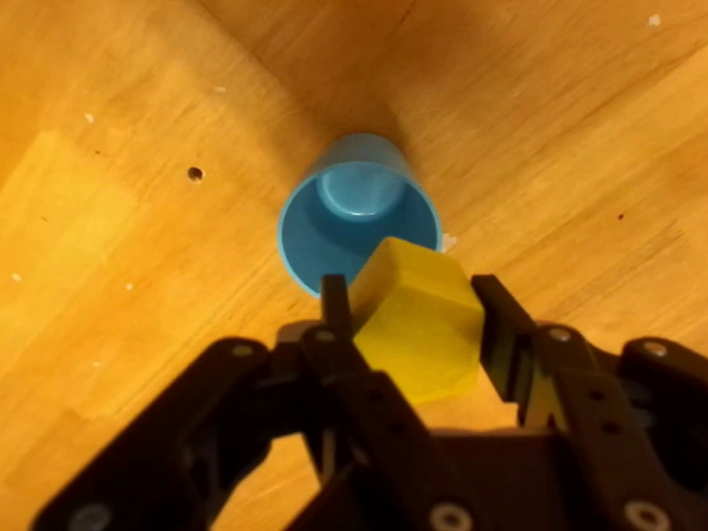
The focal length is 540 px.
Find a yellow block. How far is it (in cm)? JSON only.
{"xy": [417, 307], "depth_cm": 14.9}
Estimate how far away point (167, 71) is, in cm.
30.8
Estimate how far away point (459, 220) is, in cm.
33.1
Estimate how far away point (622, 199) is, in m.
0.32
